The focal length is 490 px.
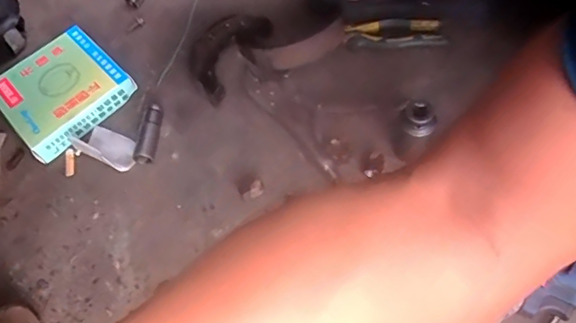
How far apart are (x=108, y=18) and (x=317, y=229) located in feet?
2.218

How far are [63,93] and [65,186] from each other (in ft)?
0.410

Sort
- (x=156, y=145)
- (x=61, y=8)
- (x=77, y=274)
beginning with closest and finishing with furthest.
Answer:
(x=77, y=274), (x=156, y=145), (x=61, y=8)

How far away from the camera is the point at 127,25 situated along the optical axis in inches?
29.08

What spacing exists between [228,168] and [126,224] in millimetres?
137

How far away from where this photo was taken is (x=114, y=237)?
57.1 cm

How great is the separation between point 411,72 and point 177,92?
308 millimetres

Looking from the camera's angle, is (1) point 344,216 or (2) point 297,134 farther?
(2) point 297,134

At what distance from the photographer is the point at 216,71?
25.58 inches

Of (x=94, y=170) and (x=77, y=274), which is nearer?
(x=77, y=274)

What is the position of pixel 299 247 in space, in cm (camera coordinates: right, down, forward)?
(0.4, 3.0, 16.9)

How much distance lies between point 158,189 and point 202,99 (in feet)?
0.442

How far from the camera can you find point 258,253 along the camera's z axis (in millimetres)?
169

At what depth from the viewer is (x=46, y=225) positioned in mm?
585

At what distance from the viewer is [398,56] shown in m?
0.632

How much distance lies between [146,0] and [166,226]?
374 millimetres

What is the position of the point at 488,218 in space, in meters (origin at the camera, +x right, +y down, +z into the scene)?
(0.071, 0.020, 0.174)

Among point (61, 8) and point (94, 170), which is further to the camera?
point (61, 8)

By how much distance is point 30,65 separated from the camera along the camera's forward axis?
0.673m

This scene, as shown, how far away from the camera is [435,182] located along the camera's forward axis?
0.630 ft

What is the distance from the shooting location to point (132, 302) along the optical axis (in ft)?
1.731

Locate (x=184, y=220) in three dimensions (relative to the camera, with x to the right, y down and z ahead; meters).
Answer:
(-0.121, 0.069, 0.570)

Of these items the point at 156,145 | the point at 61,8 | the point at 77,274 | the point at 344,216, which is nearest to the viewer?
the point at 344,216
